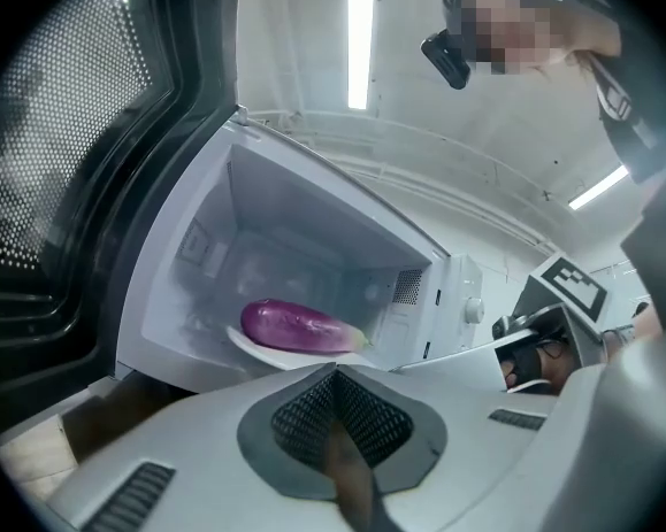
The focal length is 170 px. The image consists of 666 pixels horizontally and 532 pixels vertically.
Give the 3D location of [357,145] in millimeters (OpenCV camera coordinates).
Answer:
(347, -1830, 2329)

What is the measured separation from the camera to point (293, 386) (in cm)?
7.4

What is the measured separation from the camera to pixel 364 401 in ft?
0.230

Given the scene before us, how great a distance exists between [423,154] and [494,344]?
112.63 inches

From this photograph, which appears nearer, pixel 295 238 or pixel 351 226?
pixel 351 226

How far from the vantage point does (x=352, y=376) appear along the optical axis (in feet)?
0.276

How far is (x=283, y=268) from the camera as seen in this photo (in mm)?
391

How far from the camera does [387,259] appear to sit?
10.91 inches

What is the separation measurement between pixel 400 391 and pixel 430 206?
3.019 metres

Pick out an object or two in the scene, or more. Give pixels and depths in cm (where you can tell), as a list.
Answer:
- eggplant [301,324]: 14.9 cm
- white plate [255,348]

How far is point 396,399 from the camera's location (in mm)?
57

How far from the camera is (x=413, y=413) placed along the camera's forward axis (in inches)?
1.84

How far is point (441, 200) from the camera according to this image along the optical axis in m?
2.100

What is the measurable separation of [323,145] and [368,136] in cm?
72.3

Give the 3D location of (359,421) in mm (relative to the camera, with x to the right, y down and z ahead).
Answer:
(13, 82, 71)

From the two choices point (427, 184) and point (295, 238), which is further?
point (427, 184)

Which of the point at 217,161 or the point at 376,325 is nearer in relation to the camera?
the point at 217,161

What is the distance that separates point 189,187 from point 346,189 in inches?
5.58
